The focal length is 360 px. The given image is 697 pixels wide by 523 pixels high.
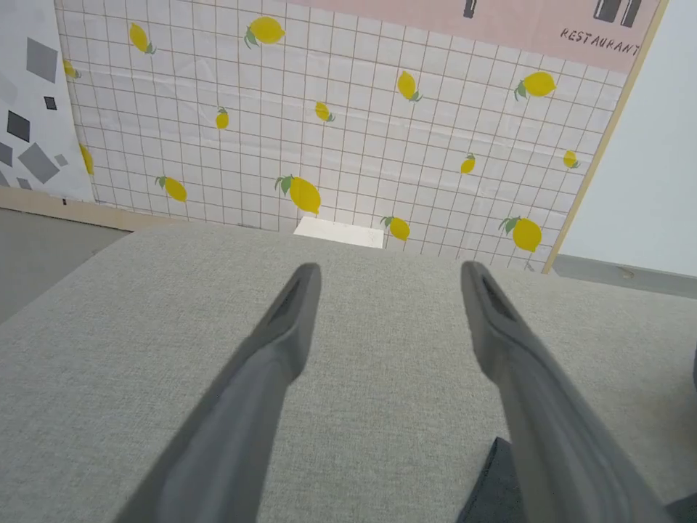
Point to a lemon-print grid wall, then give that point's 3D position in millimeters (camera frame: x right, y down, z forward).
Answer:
[347, 116], at (-2, -329, 789)

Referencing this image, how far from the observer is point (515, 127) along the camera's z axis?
75.7 cm

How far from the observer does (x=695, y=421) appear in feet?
0.770

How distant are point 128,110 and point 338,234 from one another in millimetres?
569

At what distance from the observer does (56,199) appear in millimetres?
995

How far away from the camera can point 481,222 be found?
34.73 inches

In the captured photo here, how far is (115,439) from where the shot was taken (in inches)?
7.82

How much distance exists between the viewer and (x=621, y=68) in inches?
26.47

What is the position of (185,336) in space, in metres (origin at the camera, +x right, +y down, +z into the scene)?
(-0.118, 0.054, 0.267)

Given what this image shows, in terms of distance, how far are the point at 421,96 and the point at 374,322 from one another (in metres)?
0.629

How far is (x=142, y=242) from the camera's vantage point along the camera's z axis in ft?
1.269

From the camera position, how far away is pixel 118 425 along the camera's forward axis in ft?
0.675

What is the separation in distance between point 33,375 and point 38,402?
0.027 metres

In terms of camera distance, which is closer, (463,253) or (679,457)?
(679,457)

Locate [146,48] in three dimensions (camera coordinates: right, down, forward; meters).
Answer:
(-0.436, -0.460, 0.762)

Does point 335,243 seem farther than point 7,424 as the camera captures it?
Yes

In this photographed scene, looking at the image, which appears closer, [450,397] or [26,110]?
[450,397]

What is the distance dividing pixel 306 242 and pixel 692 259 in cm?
133.8
